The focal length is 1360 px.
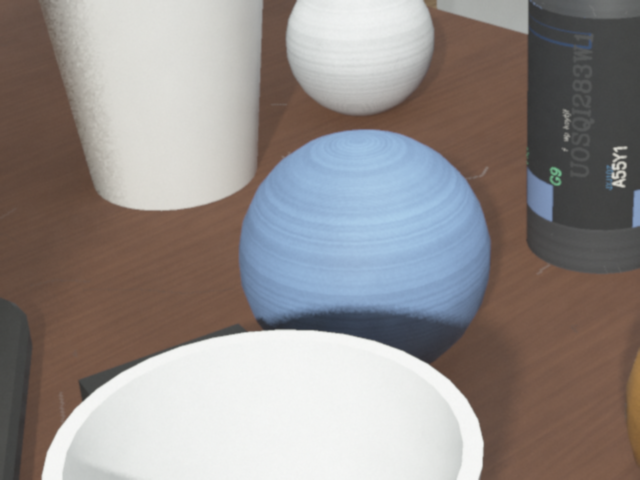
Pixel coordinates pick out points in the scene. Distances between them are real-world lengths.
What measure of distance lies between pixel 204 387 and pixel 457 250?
11.1 cm

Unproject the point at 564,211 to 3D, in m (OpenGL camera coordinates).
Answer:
(0.073, 0.009, -0.405)

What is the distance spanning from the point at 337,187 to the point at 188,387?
10.4cm

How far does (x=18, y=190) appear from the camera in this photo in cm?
48.8

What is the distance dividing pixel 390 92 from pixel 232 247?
102mm

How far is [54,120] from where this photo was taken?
0.544 meters

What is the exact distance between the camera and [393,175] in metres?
0.335

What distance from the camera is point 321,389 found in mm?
243

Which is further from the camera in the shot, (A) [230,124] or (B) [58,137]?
(B) [58,137]

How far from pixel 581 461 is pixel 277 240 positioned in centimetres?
9.2

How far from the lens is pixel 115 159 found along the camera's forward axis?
460 mm

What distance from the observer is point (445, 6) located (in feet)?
9.625

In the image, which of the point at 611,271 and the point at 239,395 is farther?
the point at 611,271

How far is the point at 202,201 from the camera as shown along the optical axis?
0.468m

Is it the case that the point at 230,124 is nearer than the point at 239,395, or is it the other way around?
the point at 239,395

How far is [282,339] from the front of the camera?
0.241 metres

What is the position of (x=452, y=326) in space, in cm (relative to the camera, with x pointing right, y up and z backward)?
(3.4, -2.2, -34.3)

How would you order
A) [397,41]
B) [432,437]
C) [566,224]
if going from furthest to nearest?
[397,41] → [566,224] → [432,437]

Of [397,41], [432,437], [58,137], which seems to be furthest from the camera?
[58,137]

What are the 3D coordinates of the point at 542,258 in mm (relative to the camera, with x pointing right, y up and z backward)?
(69, -6, -419)

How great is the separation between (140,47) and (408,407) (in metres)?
0.229

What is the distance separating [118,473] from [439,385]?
0.187ft

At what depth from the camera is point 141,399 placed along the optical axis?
0.235m
